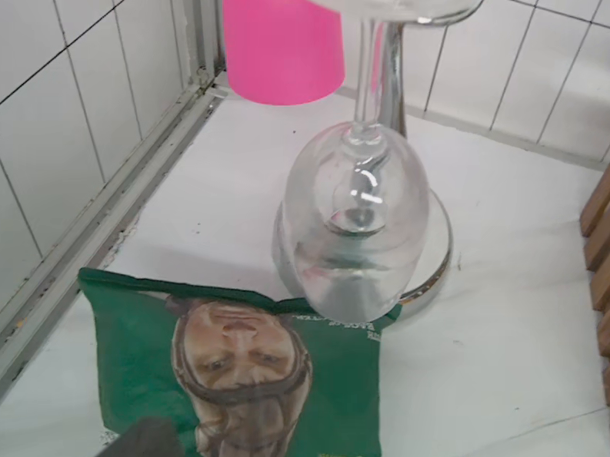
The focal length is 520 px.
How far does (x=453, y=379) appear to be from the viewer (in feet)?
1.23

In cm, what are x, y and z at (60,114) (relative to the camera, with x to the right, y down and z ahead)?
(-18.9, -8.9, 44.8)

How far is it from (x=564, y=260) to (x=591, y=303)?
41mm

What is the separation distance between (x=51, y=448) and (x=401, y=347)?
0.724 ft

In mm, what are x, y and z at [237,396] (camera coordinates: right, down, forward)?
(-30, 77, 287)

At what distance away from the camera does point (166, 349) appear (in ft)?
1.00

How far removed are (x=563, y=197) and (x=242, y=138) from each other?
1.052ft

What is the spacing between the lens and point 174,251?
1.427ft

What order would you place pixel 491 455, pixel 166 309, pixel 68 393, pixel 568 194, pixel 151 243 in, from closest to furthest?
pixel 166 309 → pixel 491 455 → pixel 68 393 → pixel 151 243 → pixel 568 194

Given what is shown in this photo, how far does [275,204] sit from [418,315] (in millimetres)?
150

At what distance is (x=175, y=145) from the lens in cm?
50.3

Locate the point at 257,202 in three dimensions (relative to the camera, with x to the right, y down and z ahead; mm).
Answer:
(-37, -23, 463)

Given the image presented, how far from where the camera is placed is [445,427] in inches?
14.04

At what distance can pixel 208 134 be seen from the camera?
0.52 meters

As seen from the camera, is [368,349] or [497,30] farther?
[497,30]

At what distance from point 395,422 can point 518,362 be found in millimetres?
104

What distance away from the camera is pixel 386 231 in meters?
0.24

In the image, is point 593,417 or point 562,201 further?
point 562,201

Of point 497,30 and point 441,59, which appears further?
point 441,59

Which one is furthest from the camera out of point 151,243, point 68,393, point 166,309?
point 151,243

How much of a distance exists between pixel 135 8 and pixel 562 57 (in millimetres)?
405

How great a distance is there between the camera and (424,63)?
516mm

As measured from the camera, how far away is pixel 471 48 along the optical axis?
1.590 feet
